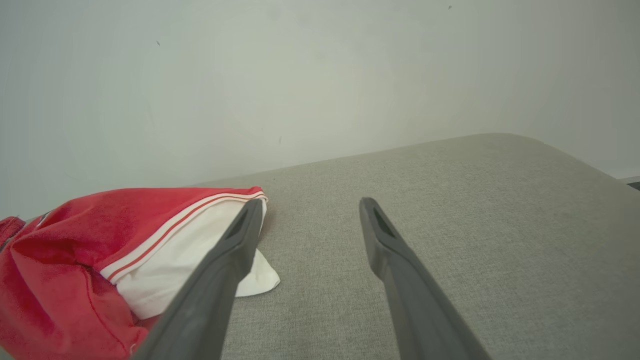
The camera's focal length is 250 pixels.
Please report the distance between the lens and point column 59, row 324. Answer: 15.9 cm
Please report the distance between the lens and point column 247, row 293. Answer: 20.4 cm
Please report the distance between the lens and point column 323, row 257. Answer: 22.8 cm
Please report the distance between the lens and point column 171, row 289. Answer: 20.0 cm
